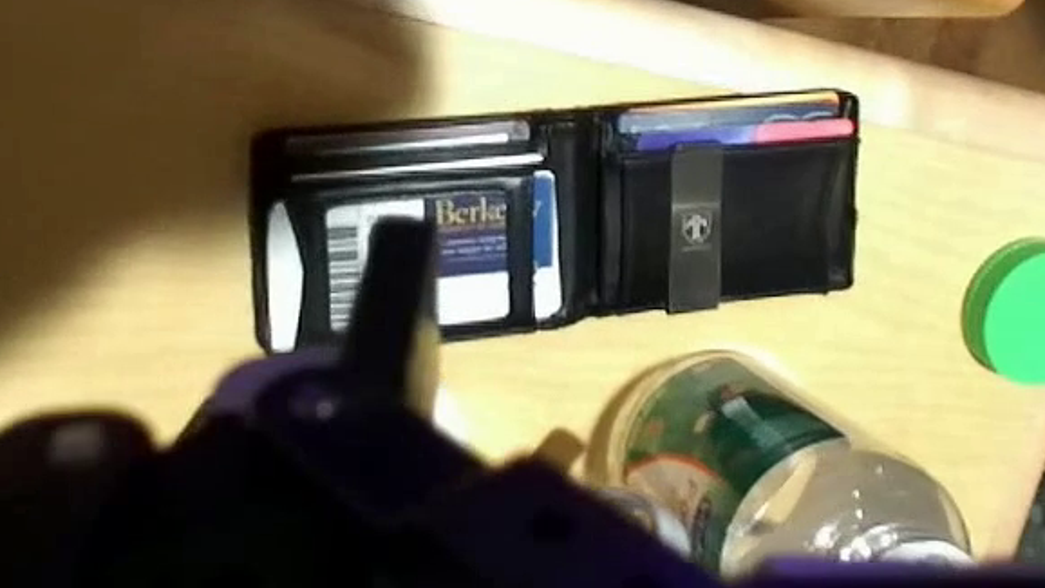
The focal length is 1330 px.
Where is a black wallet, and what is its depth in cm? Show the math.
Position in the image: (626, 207)
Edge pixels: (251, 243), (852, 199)
Apparent size = sqrt((852 - 251)**2 + (243 - 199)**2) = 603 px
True size ~ 23.1 cm
Depth = focal length * true size / apparent size = 1330 * 23.1 / 603 = 51.0 cm
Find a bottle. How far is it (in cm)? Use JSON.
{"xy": [722, 445], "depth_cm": 47.5}
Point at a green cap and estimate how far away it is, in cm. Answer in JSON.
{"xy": [1035, 315], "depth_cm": 55.4}
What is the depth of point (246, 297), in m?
0.474
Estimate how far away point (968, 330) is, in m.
0.563
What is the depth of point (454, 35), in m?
0.470
